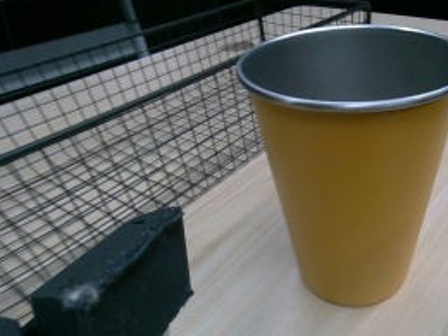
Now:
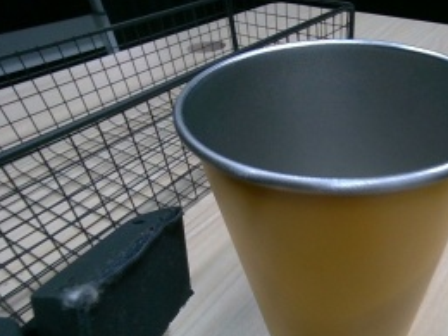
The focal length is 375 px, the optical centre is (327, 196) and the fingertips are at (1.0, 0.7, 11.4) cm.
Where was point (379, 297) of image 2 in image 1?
[385, 218]
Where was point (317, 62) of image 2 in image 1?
[337, 42]
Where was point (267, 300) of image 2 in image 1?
[297, 224]
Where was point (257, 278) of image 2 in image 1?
[288, 199]
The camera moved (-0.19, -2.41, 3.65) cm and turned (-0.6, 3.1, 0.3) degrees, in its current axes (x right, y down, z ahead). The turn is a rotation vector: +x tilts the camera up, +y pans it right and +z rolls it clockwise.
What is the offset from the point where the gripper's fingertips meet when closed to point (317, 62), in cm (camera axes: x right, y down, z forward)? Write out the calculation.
In image 1: (337, 42)
Lens distortion: small
Without the rotation = (337, 42) rotated by (0.6, -3.1, -0.3) degrees = (316, 37)
Disparity in y = 37 - 62 = -25 px
Pixels from centre = 37 - 196 = -159 px
Depth = (focal length × move down - pixels from centre × move ahead) / disparity = (375 × (-2.41) - (-159) × 3.65) / (-25) = (-903.75 - (-580.35)) / (-25) = -323.4 / (-25) = 12.9 cm
Right of the camera = (x - centre x) × depth / focal length = (317 - 327) × 12.9 / 375 = -0.3 cm
Down from the camera = (y - centre y) × depth / focal length = (62 - 196) × 12.9 / 375 = -4.6 cm
Offset = (right, down, depth) - fingertips = (-0.3, -4.6, 12.9) - (1.0, 0.7, 11.4) = (-1.3, -5.3, 1.5) cm
Would the fingertips close on that exact spot? no
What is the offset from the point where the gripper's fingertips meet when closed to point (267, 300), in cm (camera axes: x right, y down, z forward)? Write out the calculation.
In image 1: (297, 224)
Lens distortion: small
Without the rotation = (297, 224) rotated by (0.6, -3.1, -0.3) degrees = (277, 220)
Disparity in y = 220 - 300 = -80 px
Pixels from centre = 220 - 196 = 24 px
Depth = (focal length × move down - pixels from centre × move ahead) / disparity = (375 × (-2.41) - 24 × 3.65) / (-80) = (-903.75 - 87.6) / (-80) = -991.35 / (-80) = 12.4 cm
Right of the camera = (x - centre x) × depth / focal length = (267 - 327) × 12.4 / 375 = -2.0 cm
Down from the camera = (y - centre y) × depth / focal length = (300 - 196) × 12.4 / 375 = 3.4 cm
Offset = (right, down, depth) - fingertips = (-2.0, 3.4, 12.4) - (1.0, 0.7, 11.4) = (-3.0, 2.7, 1.0) cm
Would the fingertips close on that exact spot? no
